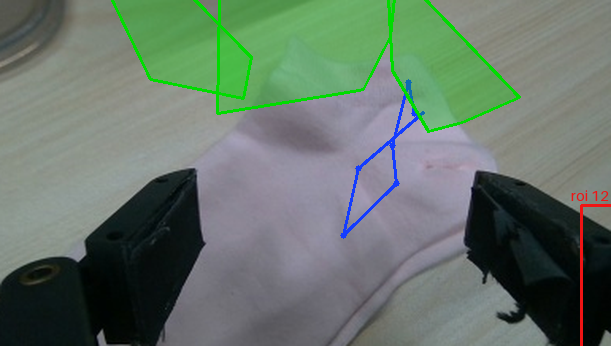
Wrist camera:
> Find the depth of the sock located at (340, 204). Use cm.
13.8
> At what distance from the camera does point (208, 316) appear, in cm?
11.8
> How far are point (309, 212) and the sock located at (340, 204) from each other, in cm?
1.3
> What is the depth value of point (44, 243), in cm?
12.2
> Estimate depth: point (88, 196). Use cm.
13.0
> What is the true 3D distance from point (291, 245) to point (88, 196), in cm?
8.0
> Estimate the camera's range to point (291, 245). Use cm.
13.0
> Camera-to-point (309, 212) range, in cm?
13.5
